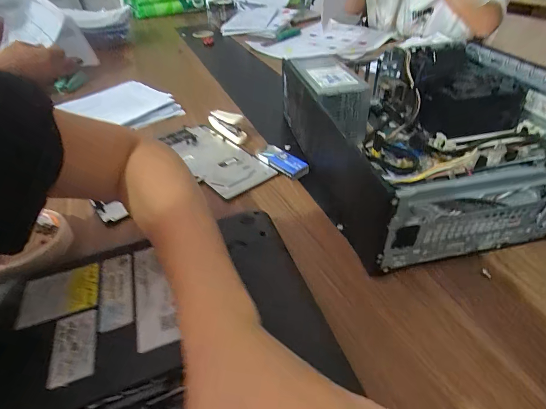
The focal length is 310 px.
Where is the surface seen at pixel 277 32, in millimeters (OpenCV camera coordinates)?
(15, -573, 1030)

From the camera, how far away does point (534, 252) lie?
0.307 m

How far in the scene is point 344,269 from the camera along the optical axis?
30.6 centimetres

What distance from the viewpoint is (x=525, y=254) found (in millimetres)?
306

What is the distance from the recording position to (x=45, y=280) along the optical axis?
0.267 metres

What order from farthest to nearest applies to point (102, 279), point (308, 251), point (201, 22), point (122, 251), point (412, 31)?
1. point (201, 22)
2. point (412, 31)
3. point (308, 251)
4. point (122, 251)
5. point (102, 279)

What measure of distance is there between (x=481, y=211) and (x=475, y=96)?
264mm

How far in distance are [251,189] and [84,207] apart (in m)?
0.204

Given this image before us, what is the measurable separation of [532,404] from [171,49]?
3.797ft

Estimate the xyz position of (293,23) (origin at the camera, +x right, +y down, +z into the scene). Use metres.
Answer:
(0.075, -0.672, 1.149)

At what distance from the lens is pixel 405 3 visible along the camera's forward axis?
2.898ft

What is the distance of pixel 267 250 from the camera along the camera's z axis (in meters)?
0.284

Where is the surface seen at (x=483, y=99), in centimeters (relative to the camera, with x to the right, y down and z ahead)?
(30.3, -15.2, 44.0)

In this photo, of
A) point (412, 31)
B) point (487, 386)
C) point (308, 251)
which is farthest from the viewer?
point (412, 31)

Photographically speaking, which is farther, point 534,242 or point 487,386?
point 534,242

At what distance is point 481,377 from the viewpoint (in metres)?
0.226

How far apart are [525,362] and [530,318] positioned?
0.144 ft

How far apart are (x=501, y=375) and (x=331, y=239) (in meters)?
0.174

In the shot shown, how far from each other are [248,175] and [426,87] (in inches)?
12.49

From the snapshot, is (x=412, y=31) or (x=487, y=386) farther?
(x=412, y=31)

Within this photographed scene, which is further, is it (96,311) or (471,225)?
(471,225)

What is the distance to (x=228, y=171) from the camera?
17.24 inches

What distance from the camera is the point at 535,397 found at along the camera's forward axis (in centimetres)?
21.6
